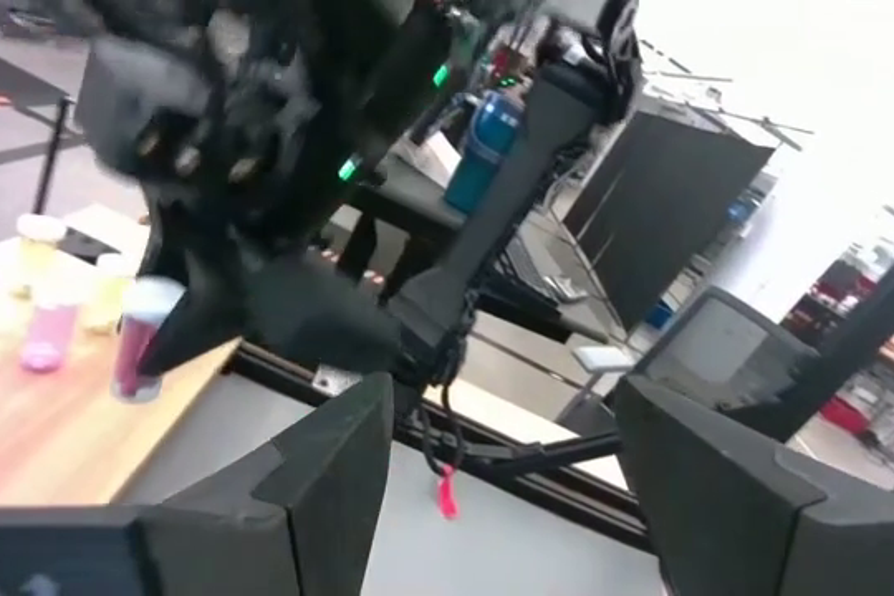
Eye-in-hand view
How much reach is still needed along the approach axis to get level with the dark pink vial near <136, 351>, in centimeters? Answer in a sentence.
Measured along the approach axis, the fingertips are short of the dark pink vial near <136, 351> by 13.0 centimeters.
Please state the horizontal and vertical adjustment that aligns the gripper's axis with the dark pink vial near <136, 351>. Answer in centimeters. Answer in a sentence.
It's 16.2 centimeters to the left and 5.2 centimeters down in the gripper's frame.
